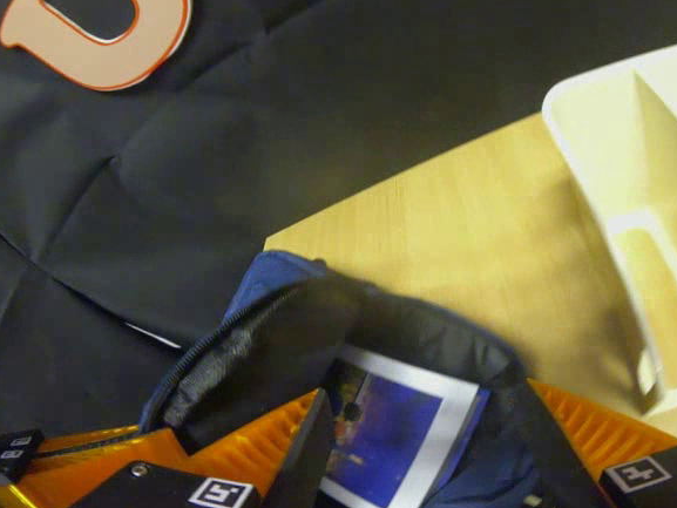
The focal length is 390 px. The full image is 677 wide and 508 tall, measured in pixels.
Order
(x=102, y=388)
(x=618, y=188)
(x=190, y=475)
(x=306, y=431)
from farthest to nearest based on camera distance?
1. (x=102, y=388)
2. (x=618, y=188)
3. (x=306, y=431)
4. (x=190, y=475)

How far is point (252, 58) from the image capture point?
16.11 inches

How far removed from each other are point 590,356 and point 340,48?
47.5 centimetres

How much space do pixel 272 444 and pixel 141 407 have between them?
2.693 feet

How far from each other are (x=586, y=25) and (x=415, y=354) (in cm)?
50.8

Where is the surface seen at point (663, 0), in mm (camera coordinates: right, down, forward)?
(417, -392, 250)

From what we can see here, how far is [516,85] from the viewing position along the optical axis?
0.441 meters

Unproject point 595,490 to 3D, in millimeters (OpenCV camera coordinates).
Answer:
(57, 68, 59)

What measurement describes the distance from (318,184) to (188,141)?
0.231 meters

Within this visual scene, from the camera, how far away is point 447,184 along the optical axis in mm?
537

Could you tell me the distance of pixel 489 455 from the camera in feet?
0.854

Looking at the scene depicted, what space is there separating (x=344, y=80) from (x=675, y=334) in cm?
50.7

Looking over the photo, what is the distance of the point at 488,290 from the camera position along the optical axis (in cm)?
40.0

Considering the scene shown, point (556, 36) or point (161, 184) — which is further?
point (161, 184)

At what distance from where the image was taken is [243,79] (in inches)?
17.18

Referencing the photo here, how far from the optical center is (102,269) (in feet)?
2.150

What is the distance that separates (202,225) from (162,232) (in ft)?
0.266

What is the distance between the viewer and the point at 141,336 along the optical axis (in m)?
0.648

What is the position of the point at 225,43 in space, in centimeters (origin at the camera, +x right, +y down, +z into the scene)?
(-15.1, -28.3, 38.5)

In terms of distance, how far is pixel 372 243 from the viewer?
568 mm

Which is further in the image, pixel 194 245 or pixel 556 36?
pixel 194 245

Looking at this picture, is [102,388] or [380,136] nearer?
[380,136]

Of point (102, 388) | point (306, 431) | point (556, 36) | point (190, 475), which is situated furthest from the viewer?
point (102, 388)
